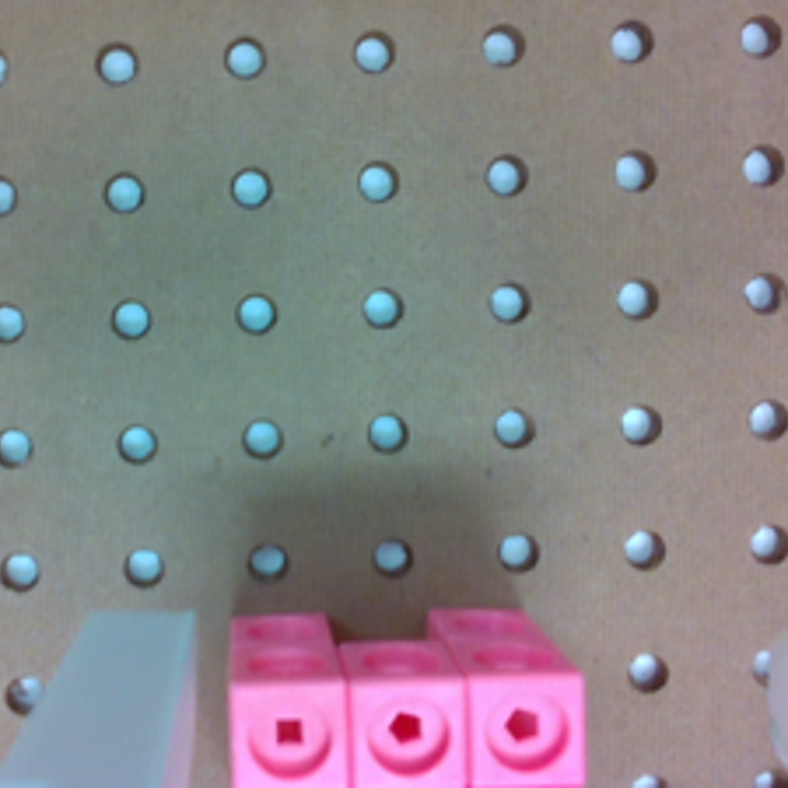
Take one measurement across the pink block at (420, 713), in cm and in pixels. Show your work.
Physical size ≈ 1.8 cm
Endpoints: (352, 717), (463, 711)
Size in the image = √((463 − 352)² + (717 − 711)²) = 111 px
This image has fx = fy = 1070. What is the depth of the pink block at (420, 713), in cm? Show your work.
Depth = focal length × physical size / size in the image = 1070 × 1.8 / 111 = 17.4 cm
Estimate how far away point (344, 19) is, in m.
0.212
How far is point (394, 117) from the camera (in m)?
0.213
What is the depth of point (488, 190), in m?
0.214
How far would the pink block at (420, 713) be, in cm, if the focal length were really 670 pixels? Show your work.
Depth = focal length × physical size / size in the image = 670 × 1.8 / 111 = 10.9 cm
